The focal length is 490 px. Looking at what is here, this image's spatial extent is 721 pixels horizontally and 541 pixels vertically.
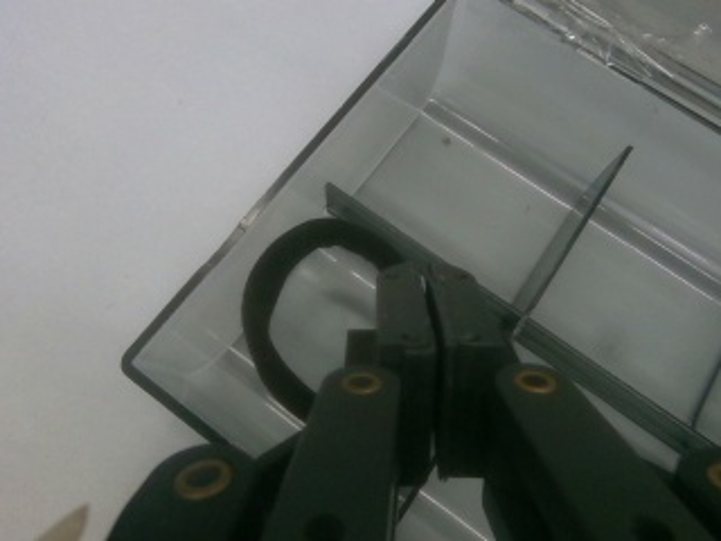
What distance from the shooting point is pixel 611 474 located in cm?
5.1

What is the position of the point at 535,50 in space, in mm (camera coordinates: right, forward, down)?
(47, 129, -59)

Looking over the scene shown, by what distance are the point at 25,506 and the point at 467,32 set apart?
0.573ft

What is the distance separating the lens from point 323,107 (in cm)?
16.5

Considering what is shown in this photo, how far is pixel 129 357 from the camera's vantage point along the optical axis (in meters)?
0.095

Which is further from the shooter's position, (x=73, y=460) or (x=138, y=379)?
(x=73, y=460)

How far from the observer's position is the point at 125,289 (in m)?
0.148

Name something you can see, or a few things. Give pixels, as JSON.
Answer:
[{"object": "clear plastic organiser box", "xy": [530, 192]}]

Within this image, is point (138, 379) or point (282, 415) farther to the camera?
point (282, 415)

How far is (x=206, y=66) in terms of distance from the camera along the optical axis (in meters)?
0.170

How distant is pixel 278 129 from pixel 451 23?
0.208 feet

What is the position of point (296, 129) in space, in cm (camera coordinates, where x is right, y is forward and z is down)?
(-2.1, 16.3, -4.7)

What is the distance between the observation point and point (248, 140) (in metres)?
0.161

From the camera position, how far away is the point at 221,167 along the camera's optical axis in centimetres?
15.9

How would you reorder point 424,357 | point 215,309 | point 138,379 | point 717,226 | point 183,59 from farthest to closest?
point 183,59 > point 717,226 > point 215,309 > point 138,379 > point 424,357

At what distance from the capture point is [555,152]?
0.507ft

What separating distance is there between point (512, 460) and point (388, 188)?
4.11 inches

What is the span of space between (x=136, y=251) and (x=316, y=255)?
5.5cm
